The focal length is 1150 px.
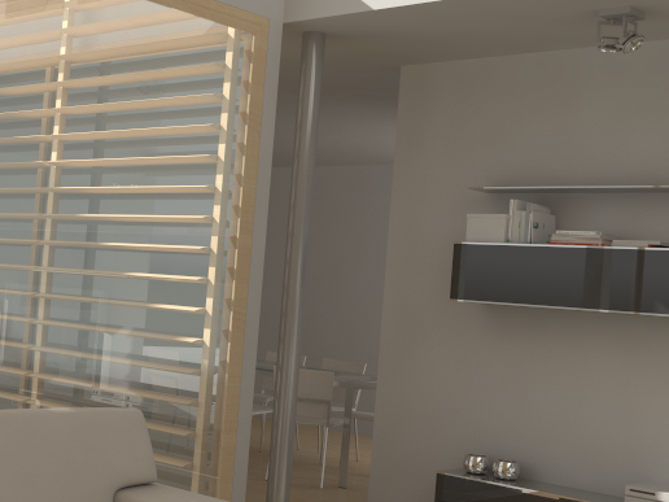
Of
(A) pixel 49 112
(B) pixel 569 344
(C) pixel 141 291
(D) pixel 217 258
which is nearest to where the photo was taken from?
(A) pixel 49 112

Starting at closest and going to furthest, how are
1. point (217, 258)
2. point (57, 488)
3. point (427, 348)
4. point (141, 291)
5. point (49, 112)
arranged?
point (57, 488) → point (49, 112) → point (141, 291) → point (217, 258) → point (427, 348)

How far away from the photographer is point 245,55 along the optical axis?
18.8 ft

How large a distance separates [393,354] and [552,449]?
3.62 feet

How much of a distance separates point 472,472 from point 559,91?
2.04 metres

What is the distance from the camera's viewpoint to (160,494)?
397cm

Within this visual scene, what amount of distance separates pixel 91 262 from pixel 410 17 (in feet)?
6.47

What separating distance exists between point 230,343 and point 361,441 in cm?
545

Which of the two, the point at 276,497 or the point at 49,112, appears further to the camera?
the point at 276,497

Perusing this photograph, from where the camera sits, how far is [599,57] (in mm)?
6022

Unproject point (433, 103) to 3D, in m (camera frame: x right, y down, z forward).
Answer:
(0.56, -0.84, 6.63)

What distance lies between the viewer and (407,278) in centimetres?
665

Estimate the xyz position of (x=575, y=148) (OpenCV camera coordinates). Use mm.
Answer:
(1226, -525, 6062)

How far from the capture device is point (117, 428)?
160 inches

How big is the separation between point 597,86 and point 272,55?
165cm

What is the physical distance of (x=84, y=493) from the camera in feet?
12.6

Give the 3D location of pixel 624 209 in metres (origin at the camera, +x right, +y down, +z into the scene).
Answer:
(1.42, -0.20, 5.86)

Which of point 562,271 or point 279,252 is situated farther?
point 279,252

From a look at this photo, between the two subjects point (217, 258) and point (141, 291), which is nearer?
point (141, 291)

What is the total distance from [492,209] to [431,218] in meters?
0.39

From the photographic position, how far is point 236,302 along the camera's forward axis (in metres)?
5.72

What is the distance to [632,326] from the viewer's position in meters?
5.79

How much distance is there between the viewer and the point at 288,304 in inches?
236
